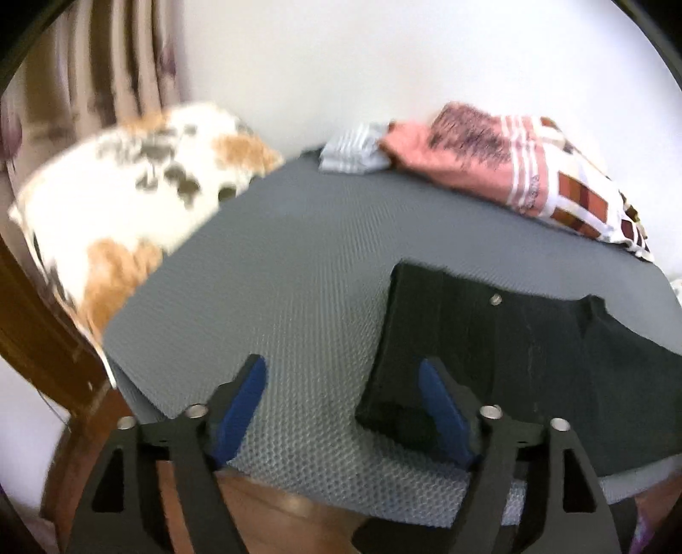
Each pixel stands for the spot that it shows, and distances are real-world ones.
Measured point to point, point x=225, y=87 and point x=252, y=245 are 65.1 centimetres apart.
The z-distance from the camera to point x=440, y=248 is 34.8 centimetres.
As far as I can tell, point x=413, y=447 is 15.1 centimetres from the camera.
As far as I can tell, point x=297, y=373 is 22.4 centimetres from the camera.
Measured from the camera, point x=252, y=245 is 35.6 centimetres away.
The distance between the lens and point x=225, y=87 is 58.3 centimetres.
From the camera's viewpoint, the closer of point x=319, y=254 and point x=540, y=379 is point x=540, y=379.
